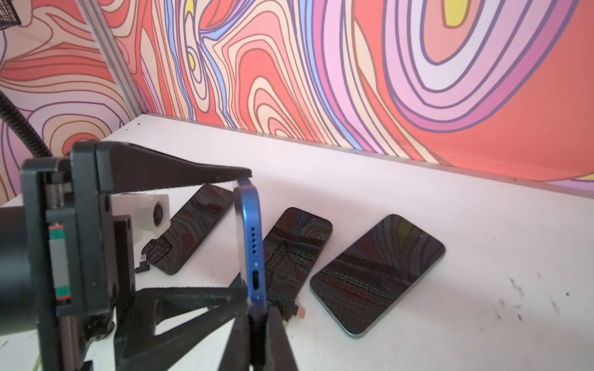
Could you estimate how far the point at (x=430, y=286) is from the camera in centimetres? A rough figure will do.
30 cm

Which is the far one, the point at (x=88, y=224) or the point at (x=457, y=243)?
the point at (x=457, y=243)

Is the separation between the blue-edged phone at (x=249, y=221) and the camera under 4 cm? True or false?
false

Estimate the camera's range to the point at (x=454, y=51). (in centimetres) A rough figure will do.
37 cm

